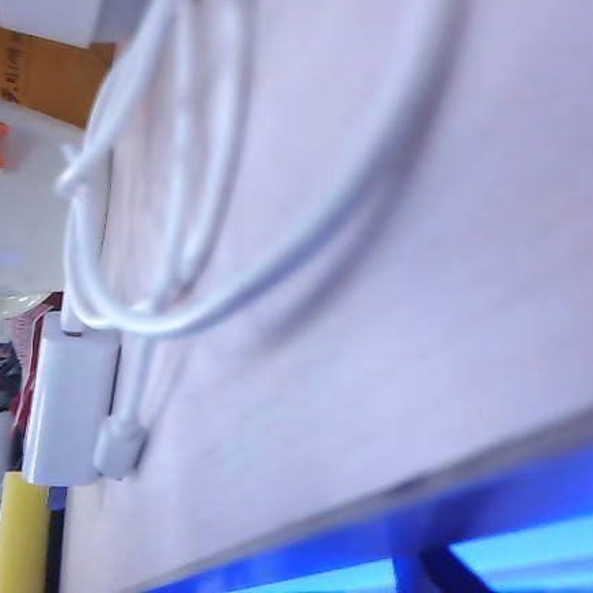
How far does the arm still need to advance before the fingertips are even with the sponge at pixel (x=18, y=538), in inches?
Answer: 4.9 in
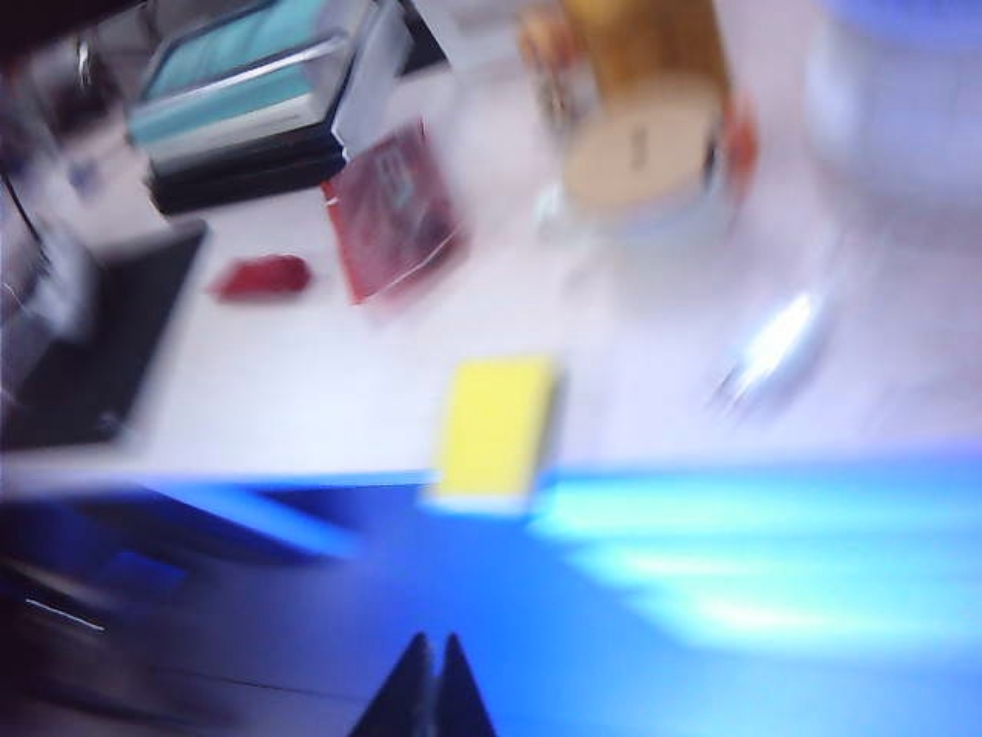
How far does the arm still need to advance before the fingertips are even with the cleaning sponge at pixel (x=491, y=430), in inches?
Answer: 11.4 in
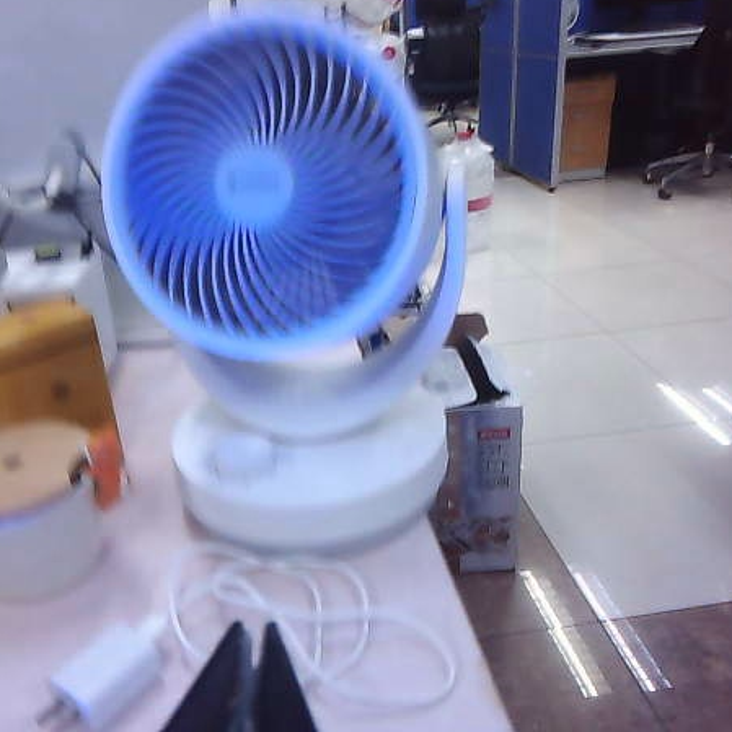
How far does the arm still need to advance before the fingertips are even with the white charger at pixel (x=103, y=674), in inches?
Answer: 7.0 in
